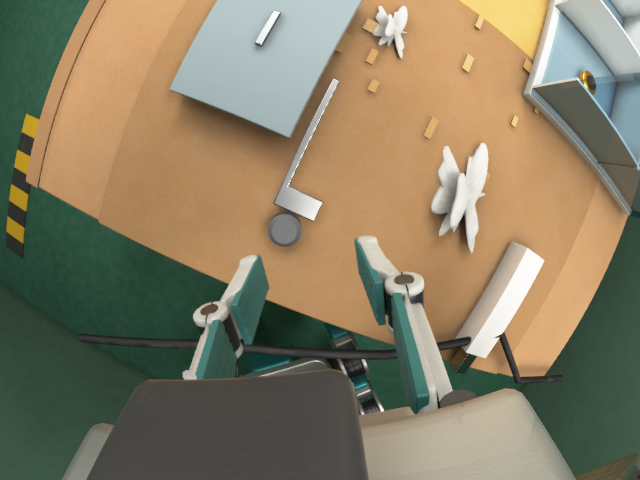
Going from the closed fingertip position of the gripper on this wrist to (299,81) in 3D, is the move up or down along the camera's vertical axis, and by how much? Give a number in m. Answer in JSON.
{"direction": "up", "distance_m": 0.200}

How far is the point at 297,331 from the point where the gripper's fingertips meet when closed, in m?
1.168

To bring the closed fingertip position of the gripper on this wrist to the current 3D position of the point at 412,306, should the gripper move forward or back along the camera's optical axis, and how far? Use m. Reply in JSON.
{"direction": "back", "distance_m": 0.055}

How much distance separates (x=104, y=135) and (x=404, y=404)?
5.659 ft

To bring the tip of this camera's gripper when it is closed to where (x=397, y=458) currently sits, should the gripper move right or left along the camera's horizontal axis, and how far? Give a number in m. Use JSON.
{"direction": "right", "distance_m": 0.018}

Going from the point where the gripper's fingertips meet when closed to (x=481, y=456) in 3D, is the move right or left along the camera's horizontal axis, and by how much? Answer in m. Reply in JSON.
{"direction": "right", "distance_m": 0.031}

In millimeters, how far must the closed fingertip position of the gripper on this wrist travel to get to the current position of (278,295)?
276

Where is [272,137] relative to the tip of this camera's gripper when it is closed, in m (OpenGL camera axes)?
(-0.056, 0.154, -0.205)

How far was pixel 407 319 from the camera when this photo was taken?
0.330ft

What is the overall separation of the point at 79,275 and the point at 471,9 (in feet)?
5.454

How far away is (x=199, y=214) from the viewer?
39.4 cm

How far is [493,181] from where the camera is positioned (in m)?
0.418

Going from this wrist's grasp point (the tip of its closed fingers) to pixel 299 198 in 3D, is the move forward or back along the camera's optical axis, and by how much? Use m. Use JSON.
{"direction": "forward", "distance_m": 0.223}

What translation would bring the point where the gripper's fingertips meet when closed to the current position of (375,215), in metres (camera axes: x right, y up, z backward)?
(0.082, 0.055, -0.245)

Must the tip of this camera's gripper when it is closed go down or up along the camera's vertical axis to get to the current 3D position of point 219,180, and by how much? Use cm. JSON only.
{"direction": "up", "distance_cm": 10.0}

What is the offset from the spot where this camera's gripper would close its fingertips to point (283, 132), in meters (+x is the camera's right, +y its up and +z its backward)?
(-0.035, 0.142, -0.155)

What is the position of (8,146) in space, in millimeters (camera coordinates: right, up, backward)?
(-1567, 470, -902)

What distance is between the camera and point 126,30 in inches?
12.27

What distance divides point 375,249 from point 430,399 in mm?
99

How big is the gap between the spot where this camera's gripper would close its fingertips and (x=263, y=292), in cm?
3.1
